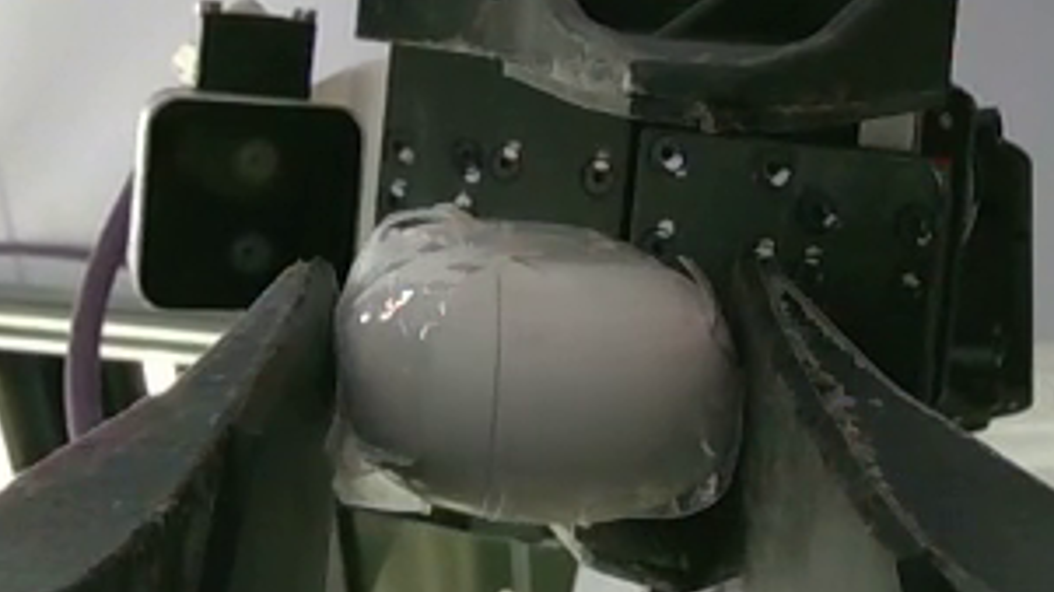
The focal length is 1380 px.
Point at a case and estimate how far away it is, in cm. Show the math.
Location: (534, 369)
Edge pixels: (520, 522), (557, 226)
Apparent span = sqrt((557 - 520)^2 + (522 - 226)^2) = 298 px
Actual span ≈ 2.8 cm
Distance from the camera = focal length * actual span / apparent span = 1380 * 2.8 / 298 = 13.0 cm
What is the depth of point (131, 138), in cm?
87.6
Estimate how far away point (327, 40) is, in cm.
81.6
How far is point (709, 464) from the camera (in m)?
0.132
